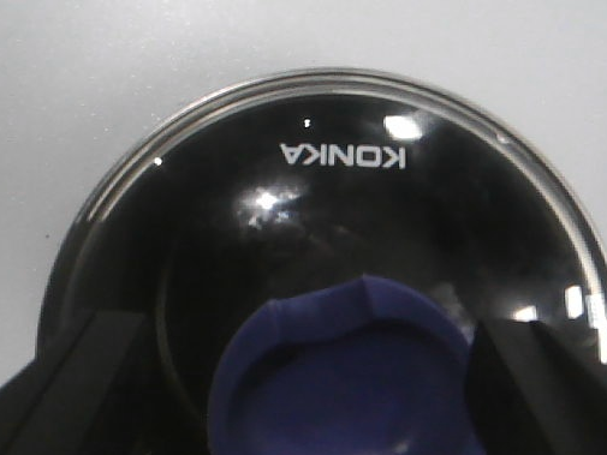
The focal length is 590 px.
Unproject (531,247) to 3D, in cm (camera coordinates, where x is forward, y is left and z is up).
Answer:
(16.9, -6.6, -0.6)

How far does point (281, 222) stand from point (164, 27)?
14.0cm

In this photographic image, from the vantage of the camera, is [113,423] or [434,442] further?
[434,442]

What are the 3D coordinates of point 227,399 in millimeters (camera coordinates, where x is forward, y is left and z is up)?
(125, 16, -36)

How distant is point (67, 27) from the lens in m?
0.265

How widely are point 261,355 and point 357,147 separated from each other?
7.2 centimetres

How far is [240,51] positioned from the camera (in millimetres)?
263

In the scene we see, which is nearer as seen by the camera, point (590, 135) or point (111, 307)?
point (111, 307)

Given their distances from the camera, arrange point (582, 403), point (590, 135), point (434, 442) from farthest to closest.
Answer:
point (590, 135) > point (434, 442) > point (582, 403)

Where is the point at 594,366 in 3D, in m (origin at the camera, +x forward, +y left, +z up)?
(0.088, -0.043, -0.021)

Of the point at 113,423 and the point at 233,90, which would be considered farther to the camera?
the point at 233,90

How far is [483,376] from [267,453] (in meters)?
0.051

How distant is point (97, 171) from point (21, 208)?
1.49 inches

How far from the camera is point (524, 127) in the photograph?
0.262 m

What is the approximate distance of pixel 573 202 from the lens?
172 mm

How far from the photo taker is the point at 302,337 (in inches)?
5.00

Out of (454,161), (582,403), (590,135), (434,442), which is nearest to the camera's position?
(582,403)

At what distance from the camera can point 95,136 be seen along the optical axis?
26.5cm

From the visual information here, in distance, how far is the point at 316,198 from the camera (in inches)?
6.72

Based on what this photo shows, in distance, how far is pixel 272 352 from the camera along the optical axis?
12.7 centimetres

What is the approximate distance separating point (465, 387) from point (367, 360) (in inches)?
0.91

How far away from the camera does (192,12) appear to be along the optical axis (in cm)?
26.4
